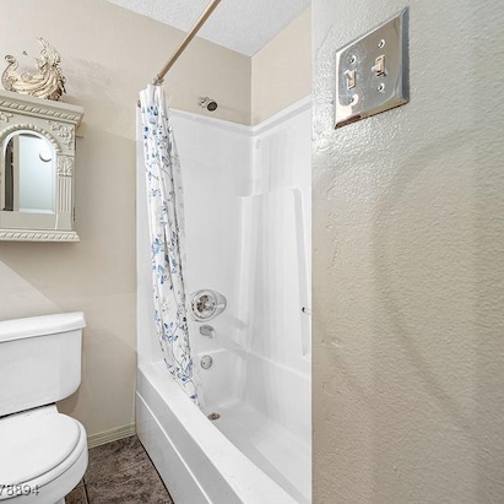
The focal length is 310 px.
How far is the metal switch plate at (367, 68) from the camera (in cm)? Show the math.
Endpoints: (407, 8), (335, 128)
Actual span ≈ 21.2 cm
Span in pixels = √((407 − 335)² + (128 − 8)²) = 140 px
Distance = focal length × actual span ÷ span in pixels = 310 × 21.2 ÷ 140 = 46.9 cm
